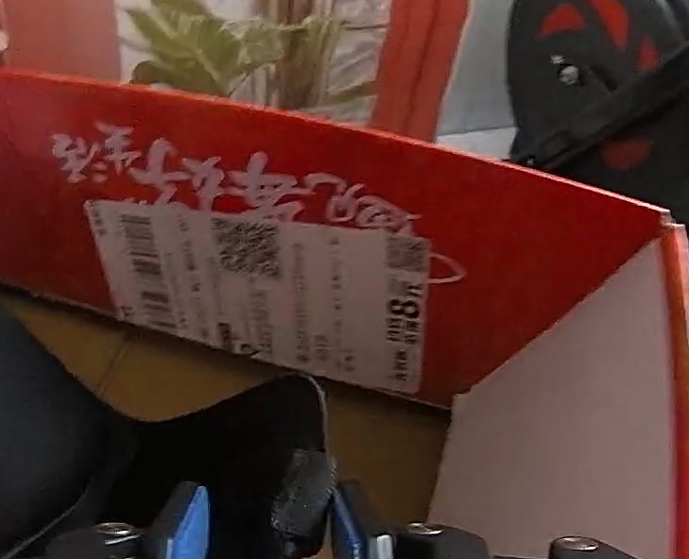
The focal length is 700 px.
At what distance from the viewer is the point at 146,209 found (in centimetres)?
25.0

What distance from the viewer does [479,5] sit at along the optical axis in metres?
1.11

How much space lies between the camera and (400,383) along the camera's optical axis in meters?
0.28

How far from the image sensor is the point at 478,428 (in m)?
0.25

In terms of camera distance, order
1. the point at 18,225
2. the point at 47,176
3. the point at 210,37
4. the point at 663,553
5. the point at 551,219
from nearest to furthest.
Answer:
the point at 663,553 < the point at 551,219 < the point at 47,176 < the point at 18,225 < the point at 210,37

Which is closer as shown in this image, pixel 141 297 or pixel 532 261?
pixel 532 261

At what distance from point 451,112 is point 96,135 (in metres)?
1.07

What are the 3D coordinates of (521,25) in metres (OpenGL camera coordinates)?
(0.283, 0.400, -1.041)

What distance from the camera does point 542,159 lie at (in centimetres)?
106.1

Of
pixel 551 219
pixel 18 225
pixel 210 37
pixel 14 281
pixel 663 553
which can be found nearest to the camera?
pixel 663 553

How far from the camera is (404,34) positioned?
2.479 ft

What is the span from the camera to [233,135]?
0.22 meters

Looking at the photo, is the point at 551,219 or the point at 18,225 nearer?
the point at 551,219

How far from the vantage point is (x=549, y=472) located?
0.646 feet

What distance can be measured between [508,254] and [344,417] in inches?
3.96

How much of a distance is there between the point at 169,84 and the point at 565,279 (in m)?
0.57

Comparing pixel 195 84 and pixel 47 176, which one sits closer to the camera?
pixel 47 176

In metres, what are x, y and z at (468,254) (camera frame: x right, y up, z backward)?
(0.040, 0.008, -0.228)

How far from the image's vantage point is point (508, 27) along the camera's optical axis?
1.07m

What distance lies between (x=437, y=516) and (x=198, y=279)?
12.6cm

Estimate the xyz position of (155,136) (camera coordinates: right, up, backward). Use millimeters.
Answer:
(-63, 49, -229)

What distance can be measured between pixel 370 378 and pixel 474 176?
4.01 inches

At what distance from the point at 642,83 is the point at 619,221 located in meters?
0.71
